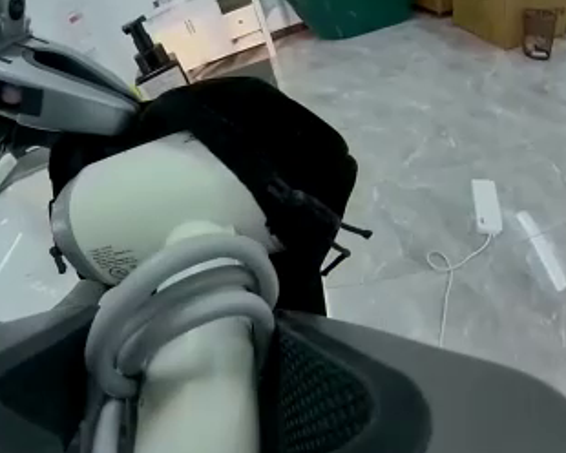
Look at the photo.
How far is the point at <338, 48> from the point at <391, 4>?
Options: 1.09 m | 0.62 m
0.62 m
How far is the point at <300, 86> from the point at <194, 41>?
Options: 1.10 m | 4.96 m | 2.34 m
1.10 m
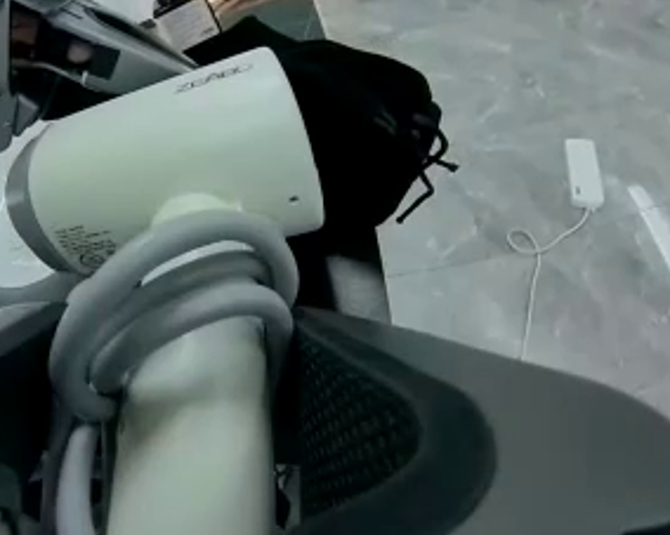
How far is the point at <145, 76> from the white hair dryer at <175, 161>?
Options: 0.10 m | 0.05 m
0.10 m
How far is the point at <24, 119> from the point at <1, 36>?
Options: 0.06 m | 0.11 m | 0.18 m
0.06 m
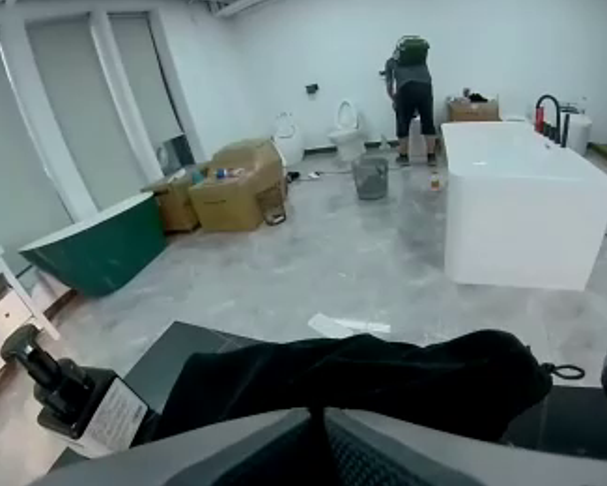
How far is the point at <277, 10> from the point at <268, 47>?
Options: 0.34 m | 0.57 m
0.57 m
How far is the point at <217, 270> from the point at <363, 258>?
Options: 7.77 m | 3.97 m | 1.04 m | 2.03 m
1.04 m
